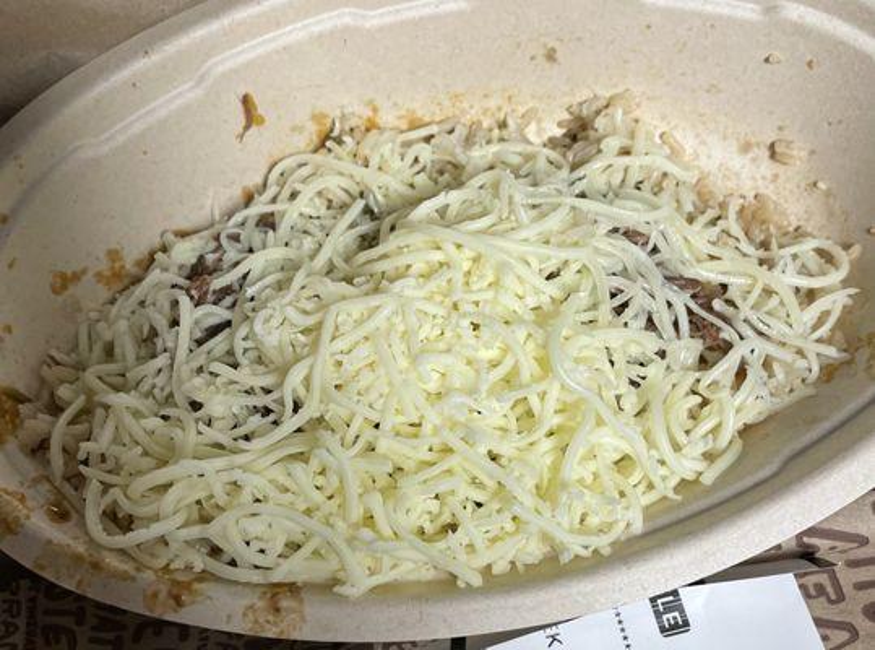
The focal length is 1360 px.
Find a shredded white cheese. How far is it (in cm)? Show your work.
Location: (435, 356)
Edge pixels: (33, 441), (844, 265)
Apparent span = sqrt((844 - 33)^2 + (441 - 265)^2) = 830 px
True span: about 17.5 cm
Depth = focal length * true span / apparent span = 1360 * 17.5 / 830 = 28.7 cm
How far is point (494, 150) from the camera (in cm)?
33.1
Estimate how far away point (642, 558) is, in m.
0.267
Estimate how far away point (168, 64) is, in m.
0.310
